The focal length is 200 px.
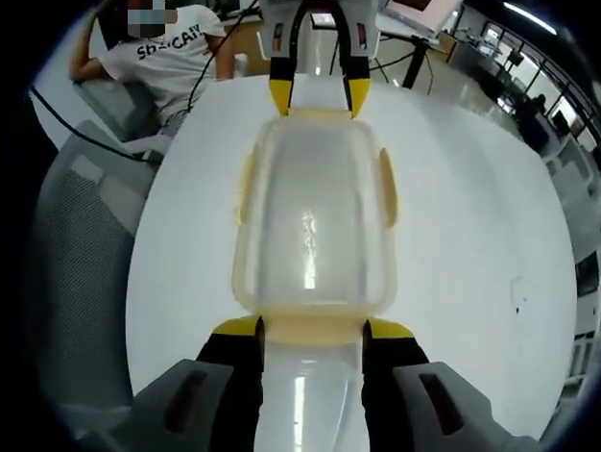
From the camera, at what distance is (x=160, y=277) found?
19.9cm

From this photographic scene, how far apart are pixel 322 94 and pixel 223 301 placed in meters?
0.369

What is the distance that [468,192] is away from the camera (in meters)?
0.241

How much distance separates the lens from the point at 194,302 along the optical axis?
7.46 inches

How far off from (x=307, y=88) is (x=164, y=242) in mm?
360

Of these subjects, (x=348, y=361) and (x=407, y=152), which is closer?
(x=348, y=361)

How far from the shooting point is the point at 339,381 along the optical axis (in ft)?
0.518

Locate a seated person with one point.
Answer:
[162,53]

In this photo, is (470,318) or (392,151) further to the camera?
(392,151)

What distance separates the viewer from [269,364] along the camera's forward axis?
0.546 feet

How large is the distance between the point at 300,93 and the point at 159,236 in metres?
0.334

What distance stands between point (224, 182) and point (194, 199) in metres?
0.046

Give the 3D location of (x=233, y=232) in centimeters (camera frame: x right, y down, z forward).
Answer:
(-7.5, 0.7, 22.0)

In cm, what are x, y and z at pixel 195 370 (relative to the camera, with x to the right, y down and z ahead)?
(-3.9, 5.2, 5.3)

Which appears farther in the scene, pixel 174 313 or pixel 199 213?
pixel 199 213

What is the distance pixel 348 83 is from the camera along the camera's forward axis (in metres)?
0.143

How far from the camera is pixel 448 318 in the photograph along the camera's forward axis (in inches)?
6.87

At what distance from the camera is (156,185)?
25.1 centimetres
